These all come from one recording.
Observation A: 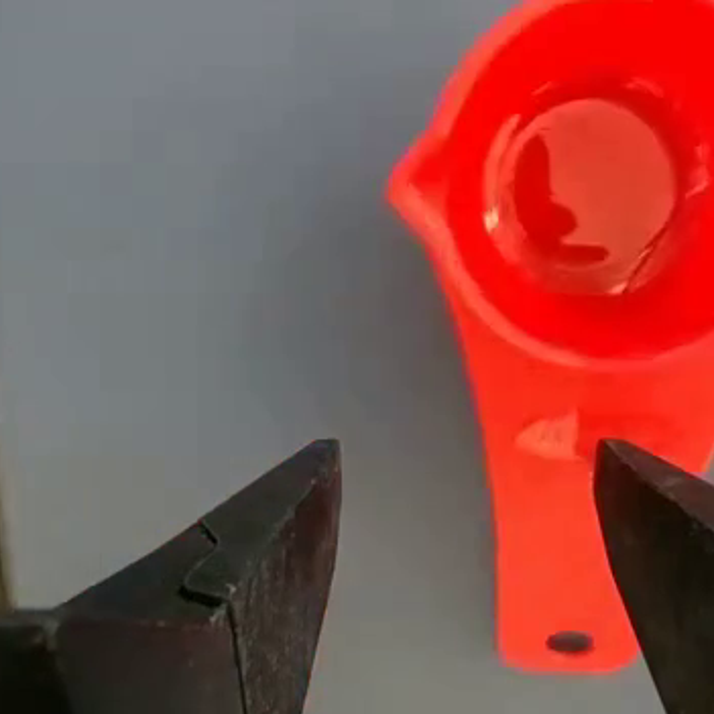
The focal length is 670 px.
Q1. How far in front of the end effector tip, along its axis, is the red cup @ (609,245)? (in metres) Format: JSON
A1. {"estimate_m": 0.026}

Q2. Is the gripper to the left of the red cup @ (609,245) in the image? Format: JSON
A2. {"estimate": true}

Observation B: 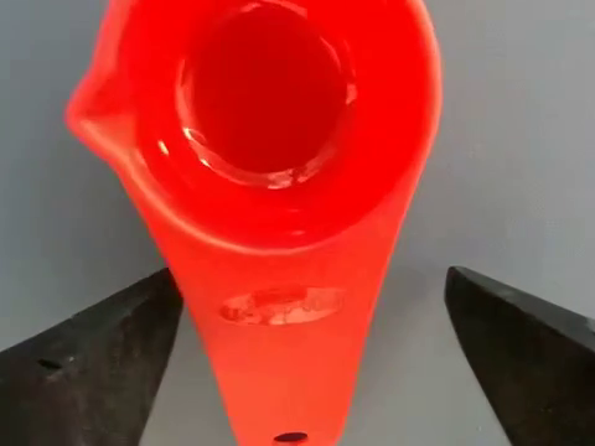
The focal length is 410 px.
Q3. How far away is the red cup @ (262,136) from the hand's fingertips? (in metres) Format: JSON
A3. {"estimate_m": 0.045}

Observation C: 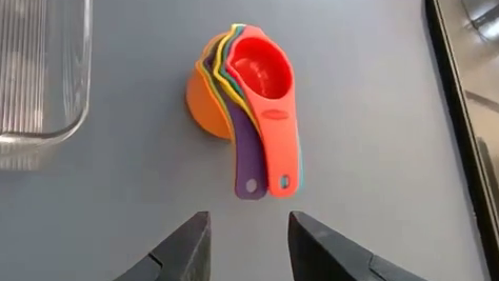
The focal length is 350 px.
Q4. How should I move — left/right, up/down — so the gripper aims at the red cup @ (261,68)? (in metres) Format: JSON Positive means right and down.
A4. {"right_m": 0.018, "down_m": -0.037}

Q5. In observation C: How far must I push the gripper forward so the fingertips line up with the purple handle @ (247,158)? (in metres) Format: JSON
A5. {"estimate_m": 0.152}

